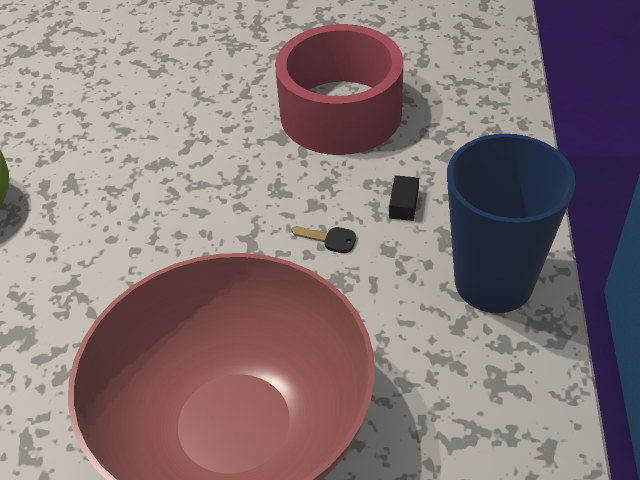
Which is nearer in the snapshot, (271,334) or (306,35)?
(271,334)

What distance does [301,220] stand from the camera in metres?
0.609

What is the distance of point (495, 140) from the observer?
51.9 cm

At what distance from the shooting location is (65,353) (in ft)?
1.788

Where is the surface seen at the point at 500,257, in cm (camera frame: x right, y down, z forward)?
(10.1, 1.0, 50.1)

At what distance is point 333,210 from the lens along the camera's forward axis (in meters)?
0.614

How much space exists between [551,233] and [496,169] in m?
0.058

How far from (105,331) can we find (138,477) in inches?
3.22

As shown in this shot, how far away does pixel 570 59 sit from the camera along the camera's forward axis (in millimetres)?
2051

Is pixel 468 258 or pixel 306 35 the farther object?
pixel 306 35

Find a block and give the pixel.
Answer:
(404, 198)

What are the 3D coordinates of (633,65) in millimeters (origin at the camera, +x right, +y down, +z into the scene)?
(707, -394, 2027)

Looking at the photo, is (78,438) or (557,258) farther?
(557,258)

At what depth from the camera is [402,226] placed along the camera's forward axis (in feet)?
1.972

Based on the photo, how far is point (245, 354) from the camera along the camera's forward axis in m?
0.530

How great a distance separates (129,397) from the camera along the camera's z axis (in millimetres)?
500

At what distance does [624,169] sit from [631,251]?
42.6 centimetres

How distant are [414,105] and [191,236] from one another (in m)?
0.203
